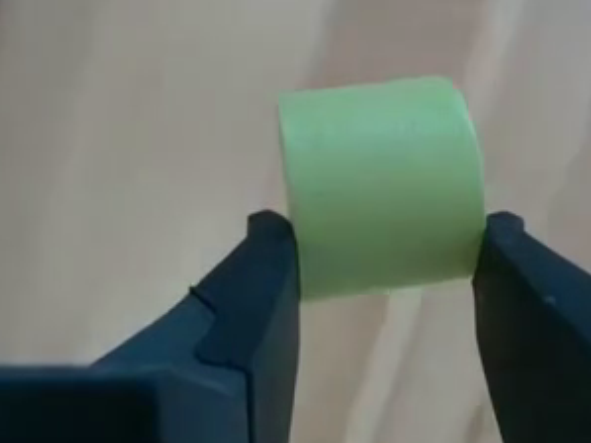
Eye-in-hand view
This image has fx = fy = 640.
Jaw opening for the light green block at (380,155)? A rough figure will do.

about 0.03 metres

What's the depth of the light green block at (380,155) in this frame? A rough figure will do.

about 0.10 metres

